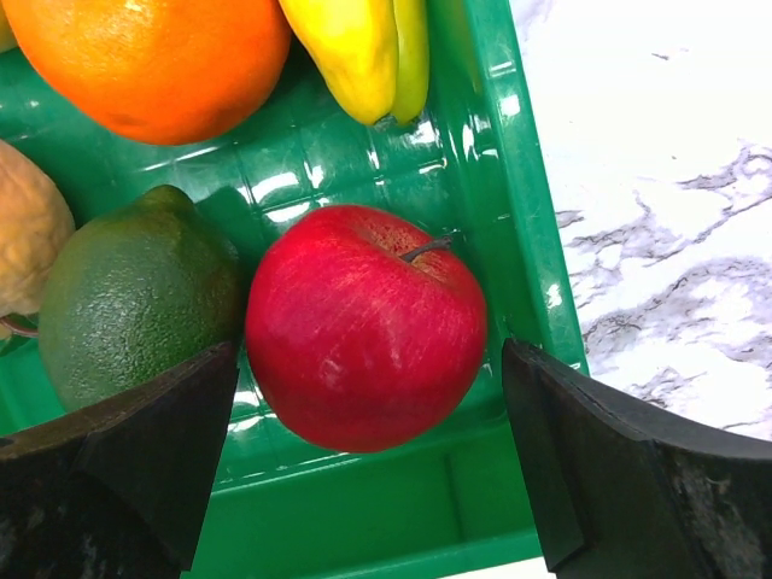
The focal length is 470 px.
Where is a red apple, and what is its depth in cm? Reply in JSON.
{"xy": [366, 332], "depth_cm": 12.4}
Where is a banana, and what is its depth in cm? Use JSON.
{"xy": [350, 36], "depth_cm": 12.5}
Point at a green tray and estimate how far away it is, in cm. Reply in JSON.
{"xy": [432, 507], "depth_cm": 17.4}
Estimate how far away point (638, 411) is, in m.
0.087
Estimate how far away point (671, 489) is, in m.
0.061
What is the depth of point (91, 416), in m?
0.089
